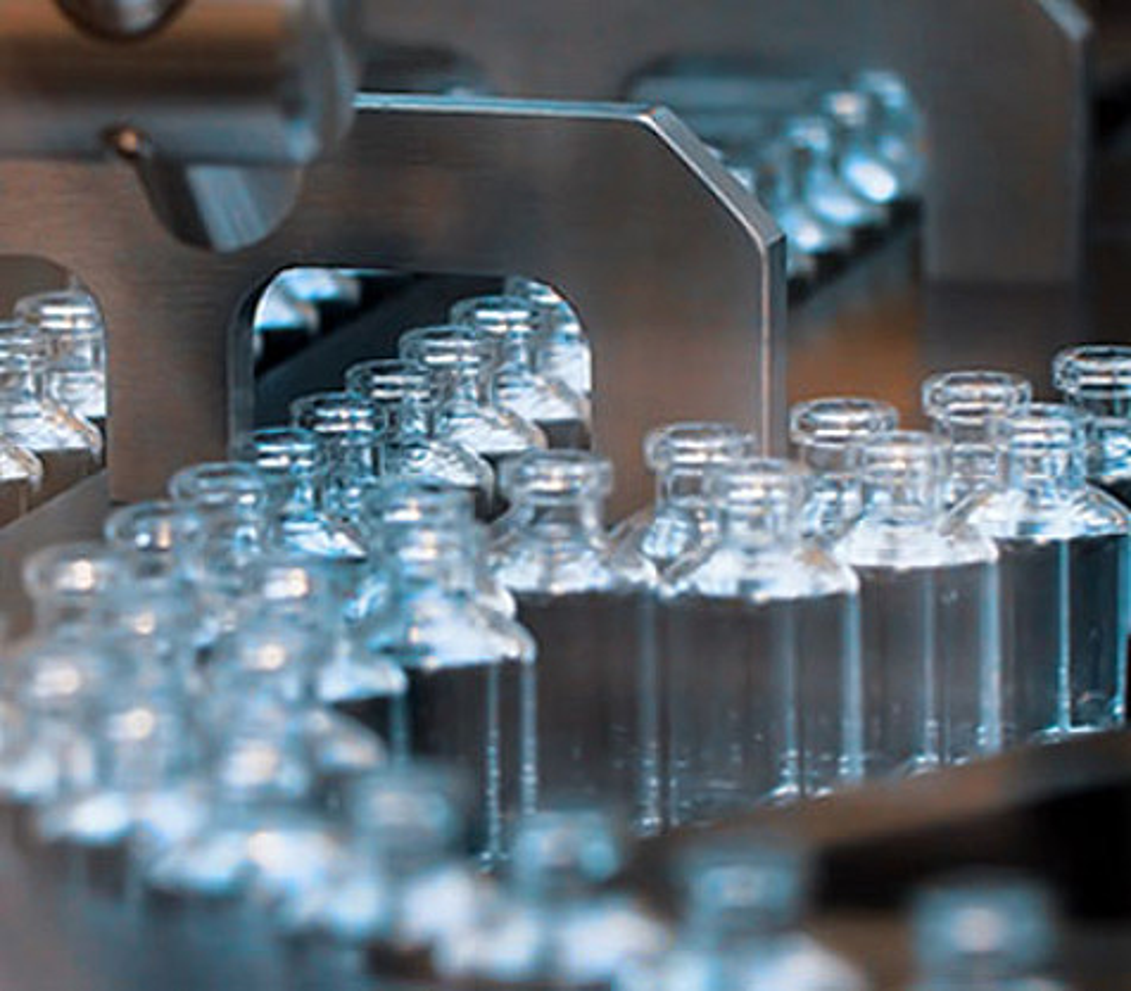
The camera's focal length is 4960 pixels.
**Question:** Distance from camera: which is greater, the surface at <93, 476> or the glass bottle at <583, 633>?
**Answer:** the surface at <93, 476>

**Question:** Does the camera see the surface at <55, 191> from a shorter distance than the surface at <474, 600>?
**Answer:** no

**Question:** Using depth, how far is the glass bottle at <583, 633> from the surface at <93, 476>, in millimeters?
**Answer:** 176 millimetres

